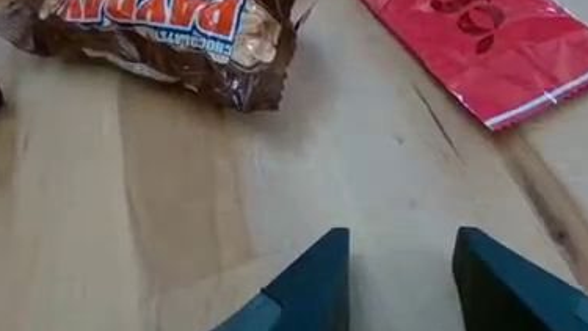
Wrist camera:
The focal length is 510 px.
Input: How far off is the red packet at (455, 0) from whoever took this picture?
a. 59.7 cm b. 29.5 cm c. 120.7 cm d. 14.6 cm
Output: d
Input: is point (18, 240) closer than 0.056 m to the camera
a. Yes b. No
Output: b
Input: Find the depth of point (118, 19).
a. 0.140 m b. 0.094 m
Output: a
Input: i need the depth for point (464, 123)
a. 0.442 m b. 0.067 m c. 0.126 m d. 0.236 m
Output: c
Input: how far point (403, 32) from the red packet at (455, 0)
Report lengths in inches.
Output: 0.8 in
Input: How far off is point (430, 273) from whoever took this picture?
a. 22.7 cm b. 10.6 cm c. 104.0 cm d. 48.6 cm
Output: b
